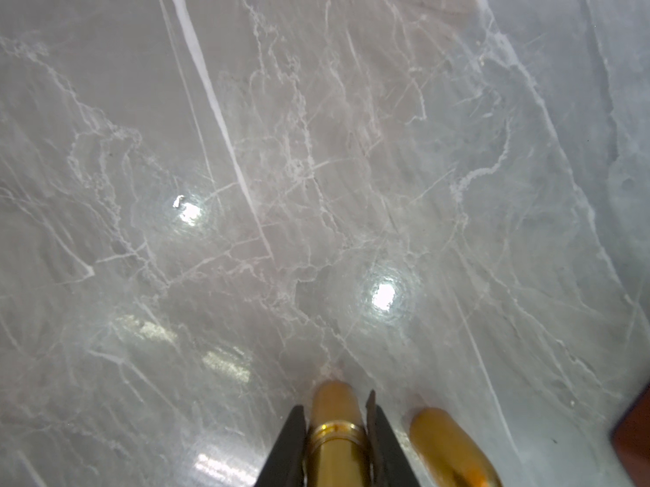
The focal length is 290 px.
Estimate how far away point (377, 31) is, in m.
0.13
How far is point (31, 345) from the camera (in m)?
0.11
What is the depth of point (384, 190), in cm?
12.4
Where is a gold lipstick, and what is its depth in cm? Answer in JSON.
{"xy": [334, 460], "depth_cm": 7.0}
